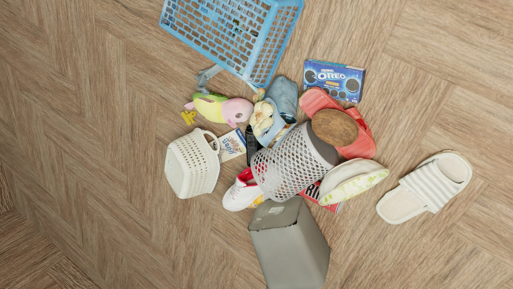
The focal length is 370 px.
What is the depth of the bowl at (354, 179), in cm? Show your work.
Edges: (319, 203), (388, 168)
Actual span across the view ≈ 19.3 cm
Apparent span = sqrt((388 - 319)^2 + (203 - 168)^2) = 77 px
Distance from the camera = focal length * actual span / apparent span = 370 * 19.3 / 77 = 92.7 cm
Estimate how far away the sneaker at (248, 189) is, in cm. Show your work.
Edges: (223, 206), (258, 185)
Actual span across the view ≈ 12.5 cm
Apparent span = sqrt((258 - 223)^2 + (206 - 185)^2) = 41 px
Distance from the camera = focal length * actual span / apparent span = 370 * 12.5 / 41 = 112.8 cm
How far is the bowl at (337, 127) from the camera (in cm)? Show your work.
Edges: (311, 127), (358, 127)
Actual span across the view ≈ 11.2 cm
Apparent span = 358 - 311 = 47 px
Distance from the camera = focal length * actual span / apparent span = 370 * 11.2 / 47 = 88.2 cm
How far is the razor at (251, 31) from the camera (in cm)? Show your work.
Edges: (232, 21), (257, 36)
Actual span across the view ≈ 7.7 cm
Apparent span = sqrt((257 - 232)^2 + (36 - 21)^2) = 29 px
Distance from the camera = focal length * actual span / apparent span = 370 * 7.7 / 29 = 98.2 cm
